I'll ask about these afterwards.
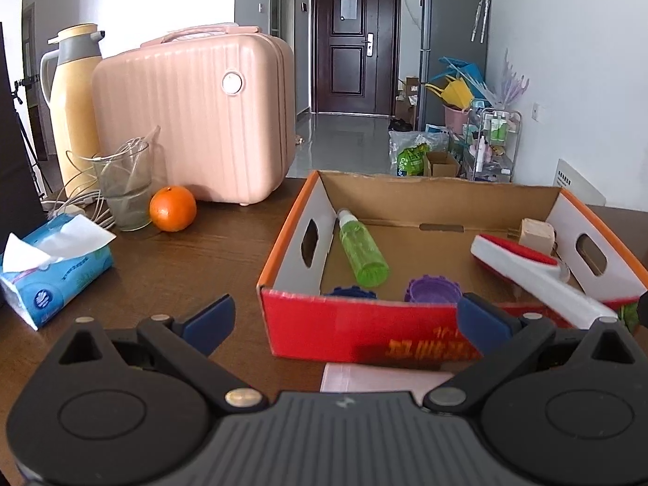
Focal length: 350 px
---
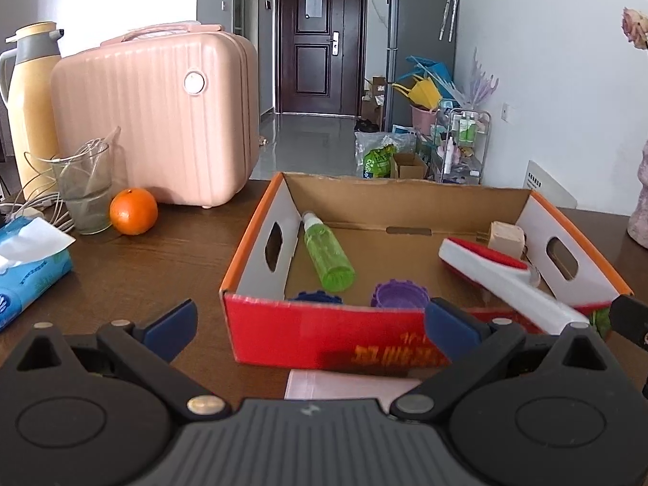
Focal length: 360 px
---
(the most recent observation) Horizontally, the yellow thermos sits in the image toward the left.
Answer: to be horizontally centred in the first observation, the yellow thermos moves right.
